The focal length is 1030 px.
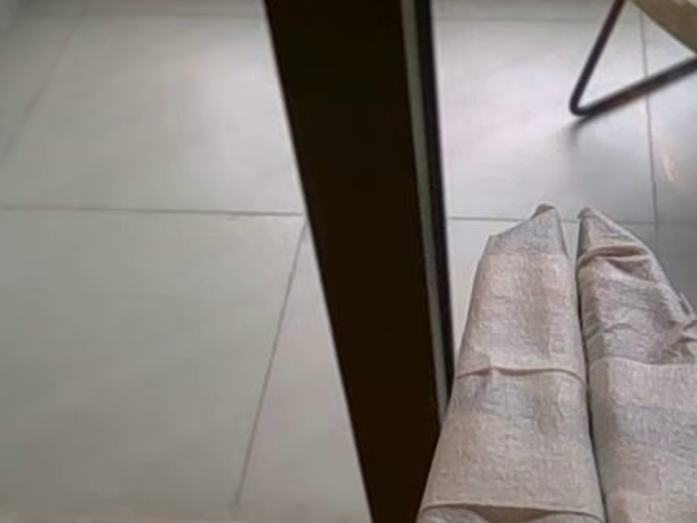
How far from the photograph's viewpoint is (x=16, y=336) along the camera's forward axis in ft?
5.17

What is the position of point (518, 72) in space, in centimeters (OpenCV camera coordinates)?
(30.7, -32.6, 182.3)

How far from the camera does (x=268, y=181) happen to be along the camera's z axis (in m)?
1.72

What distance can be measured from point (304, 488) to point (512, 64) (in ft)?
2.91

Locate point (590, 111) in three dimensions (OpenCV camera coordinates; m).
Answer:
(0.413, -0.246, 1.725)

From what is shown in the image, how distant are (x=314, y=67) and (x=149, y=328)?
3.072 feet

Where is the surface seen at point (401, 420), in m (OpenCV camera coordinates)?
(0.053, 0.148, 0.937)

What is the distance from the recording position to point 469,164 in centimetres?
166.5

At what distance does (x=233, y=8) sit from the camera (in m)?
2.05

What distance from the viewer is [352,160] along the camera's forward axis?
726mm

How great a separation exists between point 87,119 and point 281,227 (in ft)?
1.53

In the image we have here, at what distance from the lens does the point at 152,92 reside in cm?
191.8

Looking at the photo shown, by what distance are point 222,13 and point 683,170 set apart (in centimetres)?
94.6

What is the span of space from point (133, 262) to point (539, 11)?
87.2cm

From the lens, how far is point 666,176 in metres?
1.61

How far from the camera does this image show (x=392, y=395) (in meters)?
0.91

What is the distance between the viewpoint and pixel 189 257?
1.63 meters
